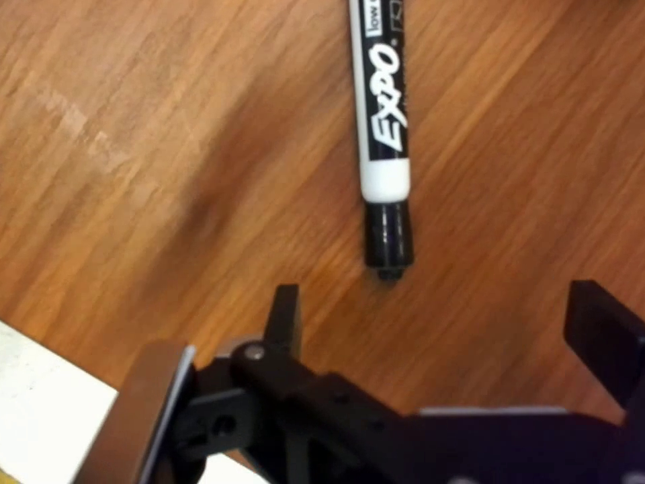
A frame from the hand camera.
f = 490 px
Of the point at (609,322) and the marker at pixel (385,137), the camera is closer to the point at (609,322).
Measured from the camera, the point at (102,226) is 17.8 centimeters away.
From where the picture was taken, the point at (278,232) is about 18.1 centimeters away.
The point at (524,244) and the marker at pixel (385,137) sit about 7.0 centimeters from each other.
The range from the camera to the point at (150,201) is 17.7 centimeters.
Of the two, the point at (379,66) and the point at (524,244), the one nearest the camera is the point at (379,66).
The real-world distance between the point at (379,66) and the point at (52,108) is approximately 11.0 centimeters.
The camera is separated from the point at (52,108) by 17.0 centimeters.
